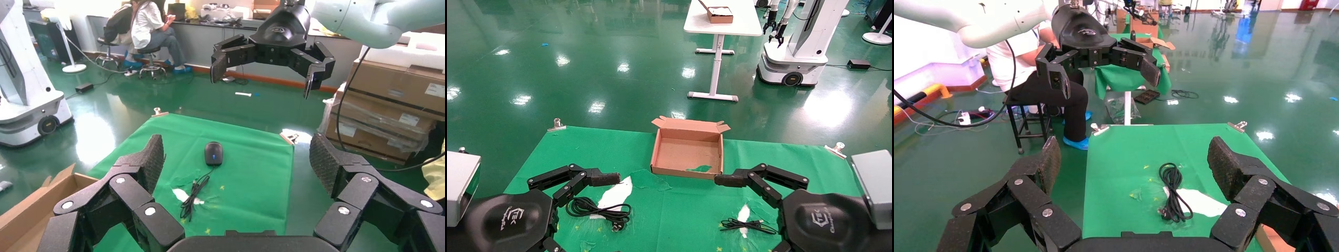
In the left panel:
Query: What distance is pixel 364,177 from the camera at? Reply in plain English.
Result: 104 millimeters, roughly.
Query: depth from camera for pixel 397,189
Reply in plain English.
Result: About 99 millimeters.
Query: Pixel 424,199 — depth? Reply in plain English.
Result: Looks like 93 millimeters.
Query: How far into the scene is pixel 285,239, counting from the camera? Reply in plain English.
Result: Close to 71 millimeters.
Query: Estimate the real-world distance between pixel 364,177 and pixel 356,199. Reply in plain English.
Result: Around 19 millimeters, point to point.
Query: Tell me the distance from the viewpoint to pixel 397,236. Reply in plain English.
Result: That's 97 millimeters.
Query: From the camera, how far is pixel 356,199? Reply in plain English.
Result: Close to 90 millimeters.
